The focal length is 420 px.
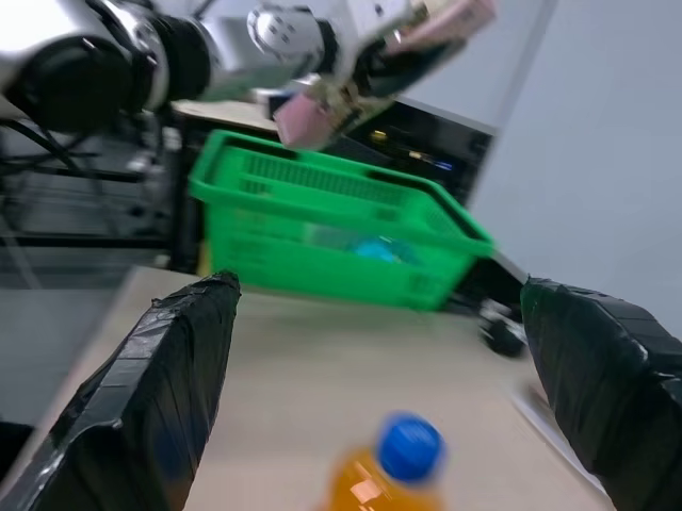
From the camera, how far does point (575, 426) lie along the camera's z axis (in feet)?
0.259

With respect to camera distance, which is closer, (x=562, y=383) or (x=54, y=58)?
(x=562, y=383)

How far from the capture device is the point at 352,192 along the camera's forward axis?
743 mm

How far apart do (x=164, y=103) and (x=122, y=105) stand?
1.47 inches

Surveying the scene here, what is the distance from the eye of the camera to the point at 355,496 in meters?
0.198

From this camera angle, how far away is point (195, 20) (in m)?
0.300

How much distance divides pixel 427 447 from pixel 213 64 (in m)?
0.294

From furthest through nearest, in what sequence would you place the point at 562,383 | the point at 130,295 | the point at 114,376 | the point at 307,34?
the point at 130,295
the point at 307,34
the point at 562,383
the point at 114,376

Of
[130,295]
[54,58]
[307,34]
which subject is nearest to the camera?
[54,58]

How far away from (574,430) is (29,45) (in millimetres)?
301

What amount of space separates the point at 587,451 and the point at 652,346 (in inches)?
0.97

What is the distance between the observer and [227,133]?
2.181 feet

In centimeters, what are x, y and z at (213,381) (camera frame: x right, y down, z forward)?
(-2.5, 2.5, 8.3)

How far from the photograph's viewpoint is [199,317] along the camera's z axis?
0.256 feet

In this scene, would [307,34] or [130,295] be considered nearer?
[307,34]

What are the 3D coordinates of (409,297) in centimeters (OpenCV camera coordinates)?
(10.2, 5.6, 59.2)

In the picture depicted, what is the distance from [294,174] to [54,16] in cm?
48.8

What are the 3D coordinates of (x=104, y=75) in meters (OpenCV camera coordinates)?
(-0.142, -0.112, 0.251)

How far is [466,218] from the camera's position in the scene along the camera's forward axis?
0.613m

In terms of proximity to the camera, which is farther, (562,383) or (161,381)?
(562,383)

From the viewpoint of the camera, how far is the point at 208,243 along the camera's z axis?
54.4cm

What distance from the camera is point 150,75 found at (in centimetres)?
28.1

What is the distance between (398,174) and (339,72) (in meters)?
0.385
